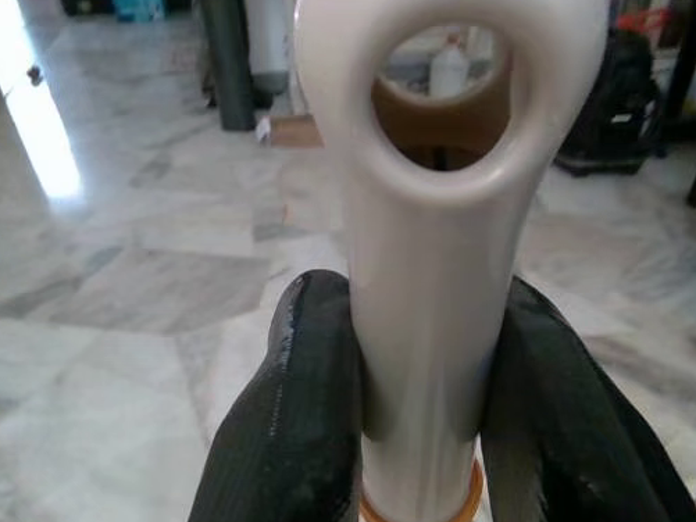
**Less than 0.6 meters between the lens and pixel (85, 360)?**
no

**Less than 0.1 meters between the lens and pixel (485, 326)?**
yes

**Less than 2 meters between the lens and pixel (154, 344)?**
yes

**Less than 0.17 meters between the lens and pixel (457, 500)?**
yes

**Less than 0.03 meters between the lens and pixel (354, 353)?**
no

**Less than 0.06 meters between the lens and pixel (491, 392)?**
no

